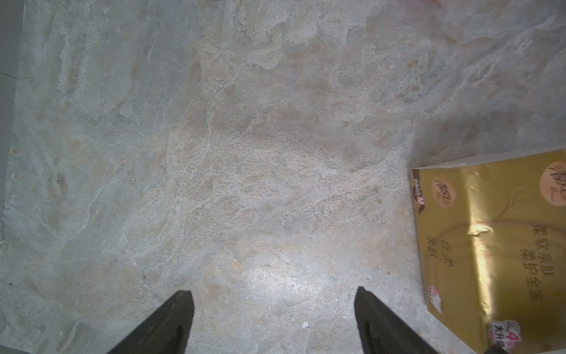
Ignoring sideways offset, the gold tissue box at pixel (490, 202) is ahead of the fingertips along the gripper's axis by 7 cm.
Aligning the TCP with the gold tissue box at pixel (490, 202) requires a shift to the right.
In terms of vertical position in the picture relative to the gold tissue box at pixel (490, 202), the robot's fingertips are further down.
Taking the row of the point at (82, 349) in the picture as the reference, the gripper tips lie above it.
